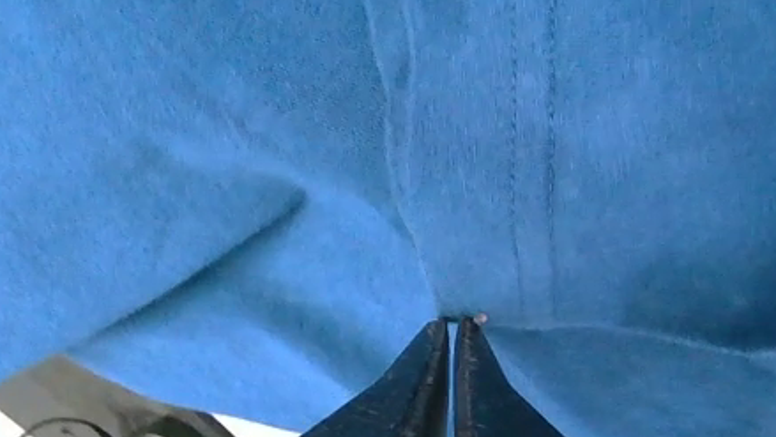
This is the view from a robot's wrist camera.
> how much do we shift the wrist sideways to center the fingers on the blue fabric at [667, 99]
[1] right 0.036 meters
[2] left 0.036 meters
1
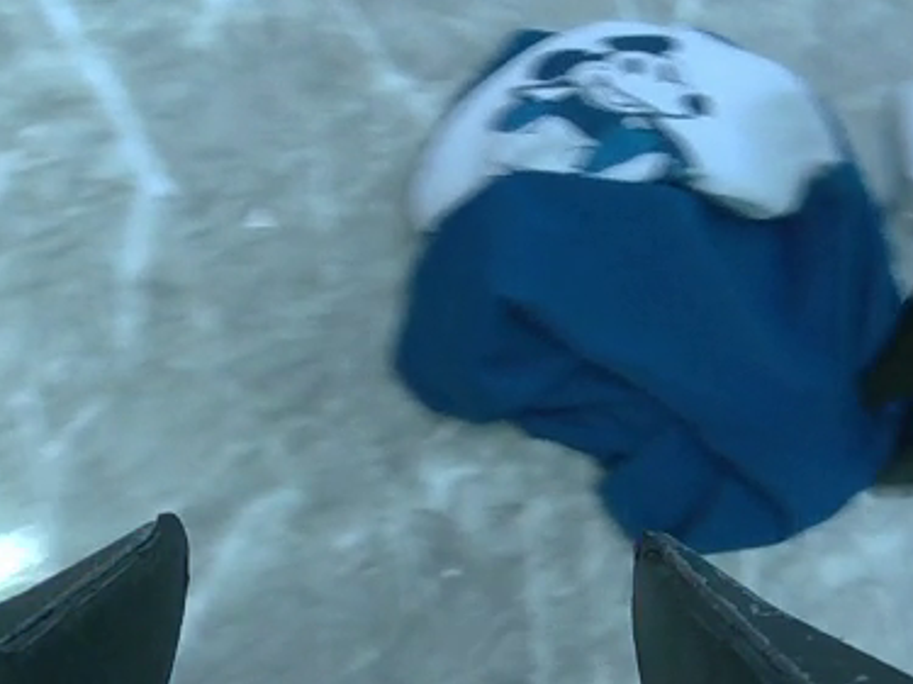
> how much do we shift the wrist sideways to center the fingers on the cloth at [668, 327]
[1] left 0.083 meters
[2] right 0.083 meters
2
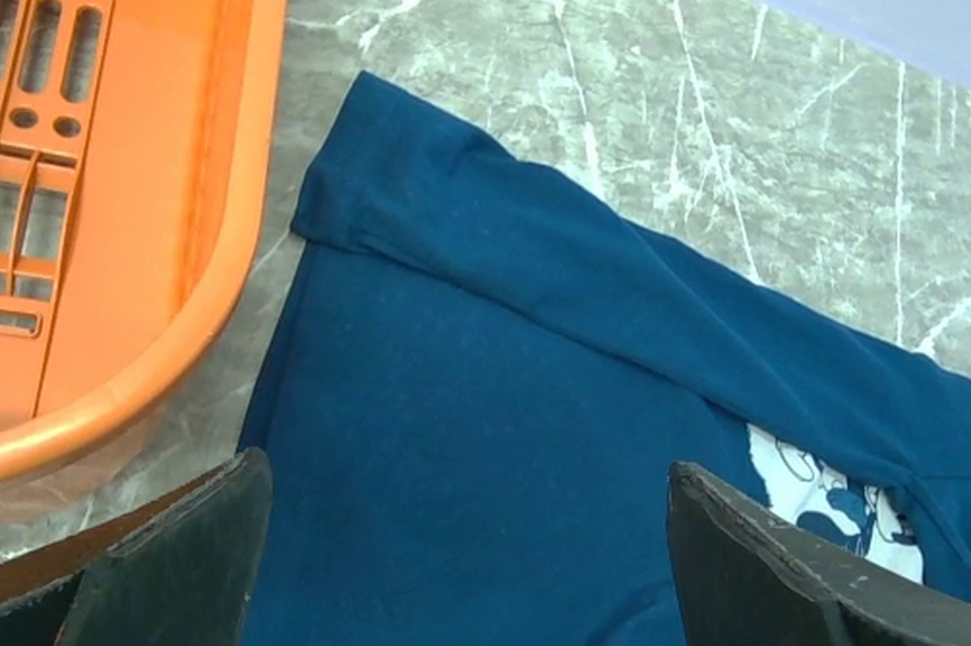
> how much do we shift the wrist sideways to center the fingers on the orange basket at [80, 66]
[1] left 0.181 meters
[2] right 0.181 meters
1
